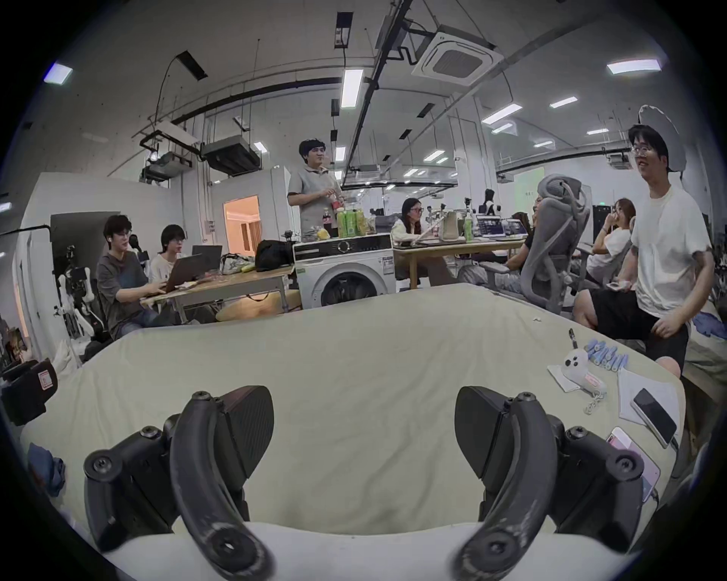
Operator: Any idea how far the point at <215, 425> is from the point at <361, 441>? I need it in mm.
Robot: 283 mm
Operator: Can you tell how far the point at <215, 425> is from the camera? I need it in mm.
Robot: 60 mm
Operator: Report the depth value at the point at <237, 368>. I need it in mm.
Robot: 489 mm
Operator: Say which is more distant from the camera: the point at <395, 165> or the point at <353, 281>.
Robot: The point at <395, 165>
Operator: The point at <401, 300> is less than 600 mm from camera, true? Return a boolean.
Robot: False
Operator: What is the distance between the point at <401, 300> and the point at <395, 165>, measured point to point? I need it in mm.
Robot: 8375 mm
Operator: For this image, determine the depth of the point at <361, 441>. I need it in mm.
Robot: 274 mm
